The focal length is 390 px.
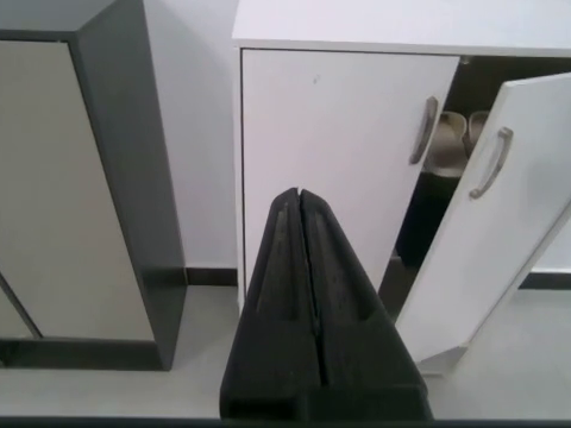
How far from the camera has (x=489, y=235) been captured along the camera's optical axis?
0.661 metres

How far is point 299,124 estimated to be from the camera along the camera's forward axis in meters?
0.547

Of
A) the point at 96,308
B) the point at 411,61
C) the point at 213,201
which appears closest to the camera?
the point at 411,61

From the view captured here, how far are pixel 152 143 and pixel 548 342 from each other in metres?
1.217

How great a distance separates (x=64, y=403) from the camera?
0.961 meters

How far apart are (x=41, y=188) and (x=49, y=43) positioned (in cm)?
24.3

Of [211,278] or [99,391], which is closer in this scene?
[99,391]

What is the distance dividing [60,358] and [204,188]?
585 mm

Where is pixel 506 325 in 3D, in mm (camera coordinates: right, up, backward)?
(651, -331, -1192)

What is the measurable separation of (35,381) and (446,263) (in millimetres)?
1045

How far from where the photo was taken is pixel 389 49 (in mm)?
485

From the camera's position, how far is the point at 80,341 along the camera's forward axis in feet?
3.005

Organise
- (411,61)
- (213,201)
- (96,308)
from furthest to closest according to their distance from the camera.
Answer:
(213,201) → (96,308) → (411,61)

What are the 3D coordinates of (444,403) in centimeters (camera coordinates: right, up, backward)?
(40.8, -49.2, -102.9)

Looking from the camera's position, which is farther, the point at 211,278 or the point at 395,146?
the point at 211,278

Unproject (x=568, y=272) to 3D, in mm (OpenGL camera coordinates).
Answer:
(914, -192, -1317)

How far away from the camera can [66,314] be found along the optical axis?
0.838 m

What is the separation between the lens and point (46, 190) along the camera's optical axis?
60.9 cm

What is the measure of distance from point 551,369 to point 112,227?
119.8cm

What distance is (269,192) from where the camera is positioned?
624 mm

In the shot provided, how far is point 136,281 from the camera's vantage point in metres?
0.763

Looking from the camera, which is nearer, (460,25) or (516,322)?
(460,25)

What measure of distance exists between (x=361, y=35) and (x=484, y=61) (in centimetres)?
16.4
